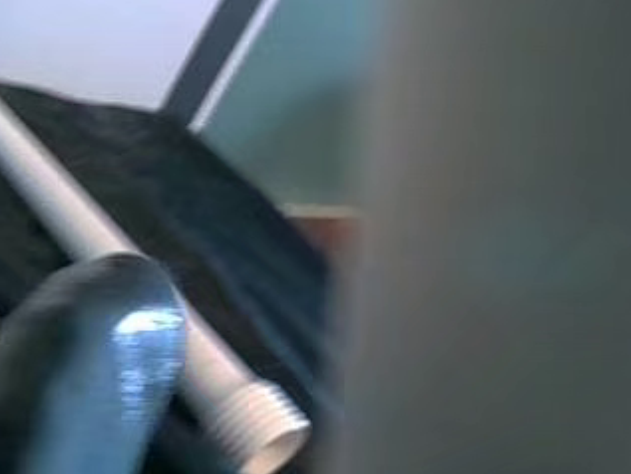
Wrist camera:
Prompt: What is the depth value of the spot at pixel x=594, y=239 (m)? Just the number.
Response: 0.066

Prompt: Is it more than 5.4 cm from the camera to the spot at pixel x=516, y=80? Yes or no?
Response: Yes

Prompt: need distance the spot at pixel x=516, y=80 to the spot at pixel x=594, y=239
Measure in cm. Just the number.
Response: 1.5

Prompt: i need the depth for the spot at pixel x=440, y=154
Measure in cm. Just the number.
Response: 7.5

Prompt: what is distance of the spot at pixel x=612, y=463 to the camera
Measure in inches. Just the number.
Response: 2.7

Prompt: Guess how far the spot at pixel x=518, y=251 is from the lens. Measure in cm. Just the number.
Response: 7.6

